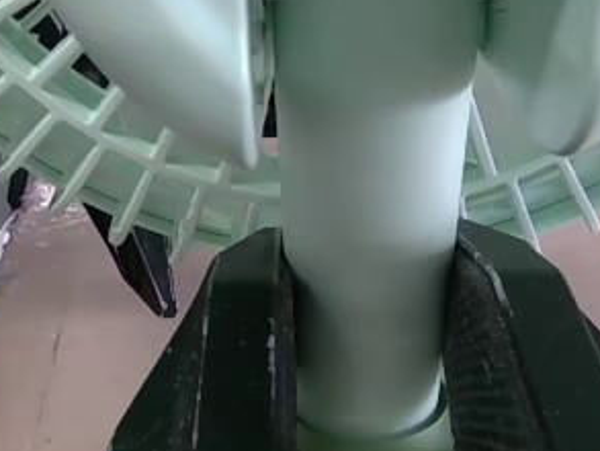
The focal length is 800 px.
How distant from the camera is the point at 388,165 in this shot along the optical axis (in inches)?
2.80

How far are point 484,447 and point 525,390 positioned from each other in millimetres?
11

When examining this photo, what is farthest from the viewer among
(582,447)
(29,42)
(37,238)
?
(37,238)

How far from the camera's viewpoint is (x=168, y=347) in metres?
0.072

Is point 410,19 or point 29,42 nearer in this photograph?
point 410,19

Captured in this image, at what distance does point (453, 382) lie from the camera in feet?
0.282

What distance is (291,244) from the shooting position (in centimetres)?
8.1

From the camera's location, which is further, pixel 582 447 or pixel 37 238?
pixel 37 238

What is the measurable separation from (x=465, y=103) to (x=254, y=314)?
0.026 meters

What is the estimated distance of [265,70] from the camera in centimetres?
6.1

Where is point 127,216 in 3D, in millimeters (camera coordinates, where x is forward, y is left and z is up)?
(101, 22, 1)

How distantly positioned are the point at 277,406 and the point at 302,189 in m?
0.021

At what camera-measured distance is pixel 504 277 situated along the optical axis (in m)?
0.074

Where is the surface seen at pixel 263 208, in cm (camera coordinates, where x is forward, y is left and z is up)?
(10.5, 0.5, 0.2)

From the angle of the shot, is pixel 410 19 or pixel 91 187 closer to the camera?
pixel 410 19

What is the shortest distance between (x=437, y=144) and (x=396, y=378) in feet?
0.097

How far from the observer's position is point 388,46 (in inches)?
2.50

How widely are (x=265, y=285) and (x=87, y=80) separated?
41 mm

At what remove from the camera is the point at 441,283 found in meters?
0.084

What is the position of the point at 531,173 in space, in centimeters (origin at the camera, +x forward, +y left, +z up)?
(10.3, -3.0, 0.7)

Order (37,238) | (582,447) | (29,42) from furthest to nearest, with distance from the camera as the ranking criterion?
(37,238) > (29,42) > (582,447)

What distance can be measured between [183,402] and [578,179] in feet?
0.205

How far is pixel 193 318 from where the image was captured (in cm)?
7.2
